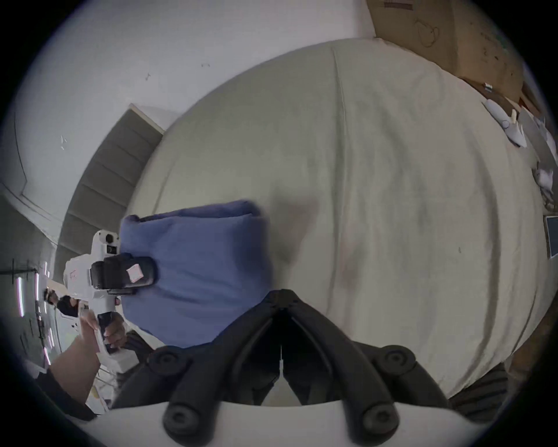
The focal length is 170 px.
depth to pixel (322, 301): 14.2 centimetres.
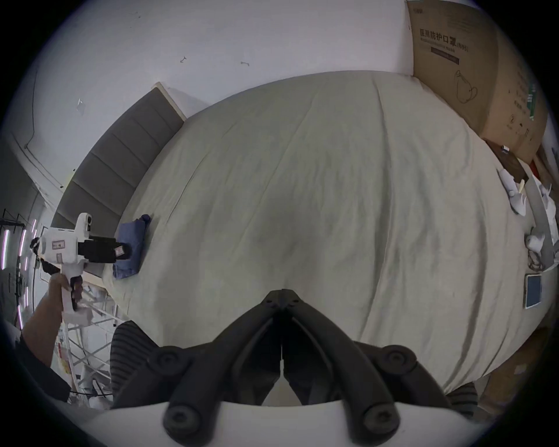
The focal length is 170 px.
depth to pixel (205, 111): 81.7 centimetres.
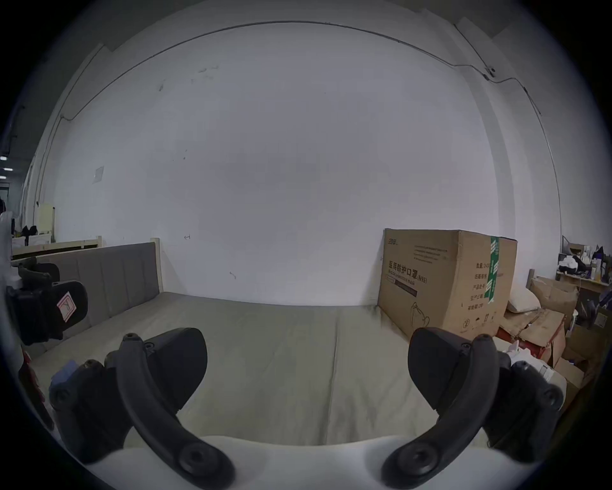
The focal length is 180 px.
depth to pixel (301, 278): 107.1 centimetres.
